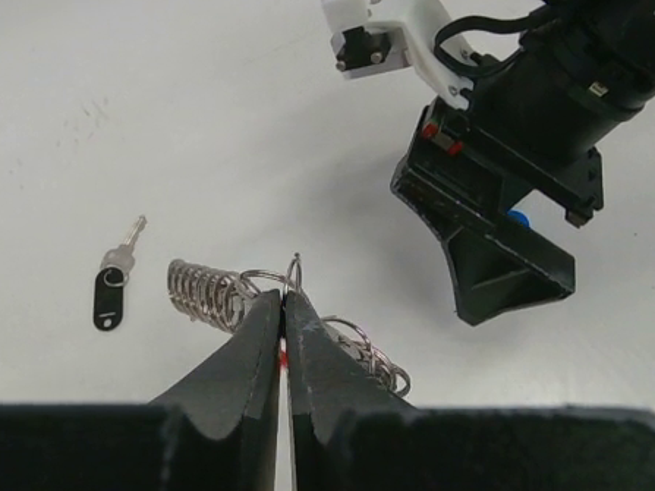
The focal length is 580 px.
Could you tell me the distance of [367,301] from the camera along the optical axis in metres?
0.385

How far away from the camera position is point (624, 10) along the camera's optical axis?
227mm

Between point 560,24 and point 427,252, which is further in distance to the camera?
point 427,252

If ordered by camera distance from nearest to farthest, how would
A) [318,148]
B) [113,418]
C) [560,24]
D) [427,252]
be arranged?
[113,418], [560,24], [427,252], [318,148]

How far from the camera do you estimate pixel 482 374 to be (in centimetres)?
35.7

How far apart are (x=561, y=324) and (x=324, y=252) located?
15.9 centimetres

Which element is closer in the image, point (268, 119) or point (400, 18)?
point (400, 18)

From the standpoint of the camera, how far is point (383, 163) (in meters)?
0.434

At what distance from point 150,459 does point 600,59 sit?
0.855ft

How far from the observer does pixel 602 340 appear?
360 millimetres

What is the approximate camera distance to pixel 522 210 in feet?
1.331

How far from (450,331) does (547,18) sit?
194 millimetres

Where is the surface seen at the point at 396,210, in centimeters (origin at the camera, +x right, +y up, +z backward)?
(4.9, 2.5, -41.5)

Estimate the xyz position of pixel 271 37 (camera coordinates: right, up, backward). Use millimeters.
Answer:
(-50, 185, -505)

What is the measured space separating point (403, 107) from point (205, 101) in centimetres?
16.4

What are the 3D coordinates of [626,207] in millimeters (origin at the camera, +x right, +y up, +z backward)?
(202, 26, -401)

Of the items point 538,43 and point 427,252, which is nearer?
point 538,43

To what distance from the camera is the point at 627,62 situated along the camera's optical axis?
23.9 centimetres

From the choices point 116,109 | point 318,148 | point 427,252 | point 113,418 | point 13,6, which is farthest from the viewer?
point 13,6

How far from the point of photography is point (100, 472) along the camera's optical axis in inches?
1.22

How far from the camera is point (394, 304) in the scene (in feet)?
1.256

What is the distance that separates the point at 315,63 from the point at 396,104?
0.269ft

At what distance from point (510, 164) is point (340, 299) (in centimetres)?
15.3
